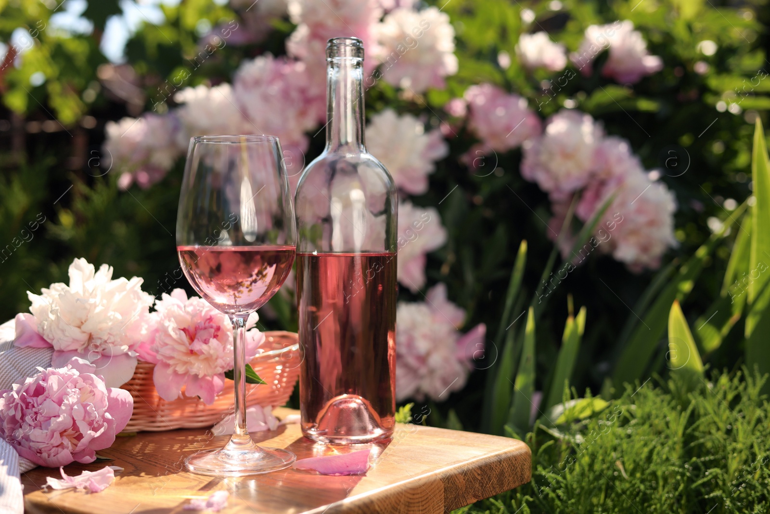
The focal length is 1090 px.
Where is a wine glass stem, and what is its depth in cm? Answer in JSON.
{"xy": [239, 379], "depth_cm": 75.5}
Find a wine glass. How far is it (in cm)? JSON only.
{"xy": [237, 260], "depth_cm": 74.4}
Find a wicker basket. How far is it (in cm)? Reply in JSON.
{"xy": [224, 402], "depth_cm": 85.6}
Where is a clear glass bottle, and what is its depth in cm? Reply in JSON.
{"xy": [347, 272], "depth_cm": 82.1}
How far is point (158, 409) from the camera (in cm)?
83.4
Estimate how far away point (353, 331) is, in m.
0.814
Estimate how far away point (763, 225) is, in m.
1.279
